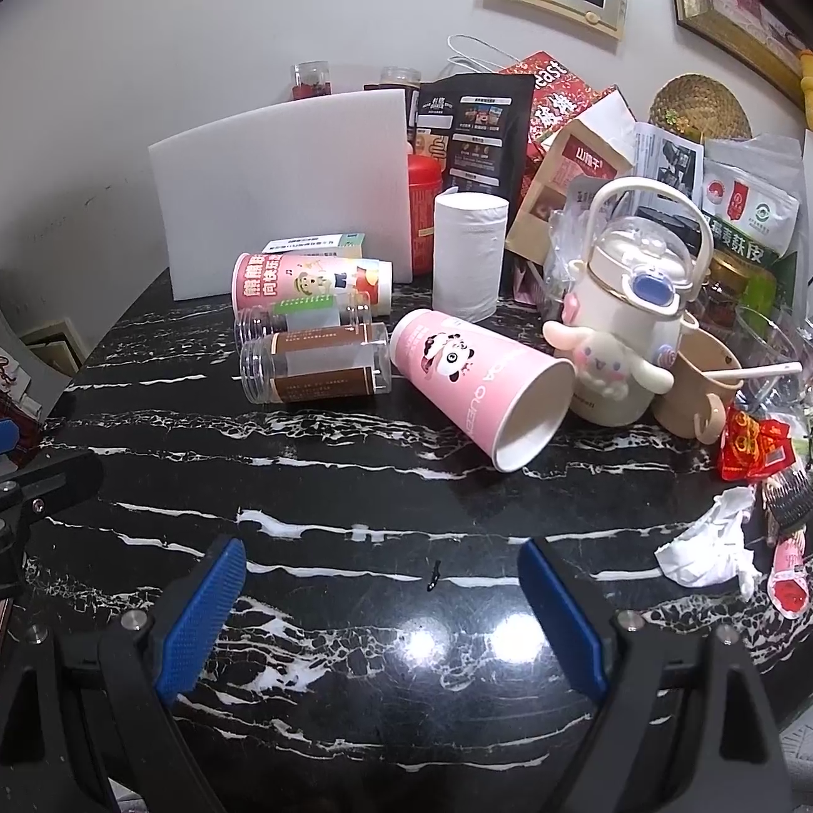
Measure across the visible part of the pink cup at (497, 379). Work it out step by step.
Physical size: about 14.2 cm
Opposite edges: (427, 309), (553, 435)
Size in the image = sqrt((553 - 427)^2 + (435 - 309)^2) = 178 px
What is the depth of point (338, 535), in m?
0.251
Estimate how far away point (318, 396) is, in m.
0.315
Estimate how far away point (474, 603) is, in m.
0.214
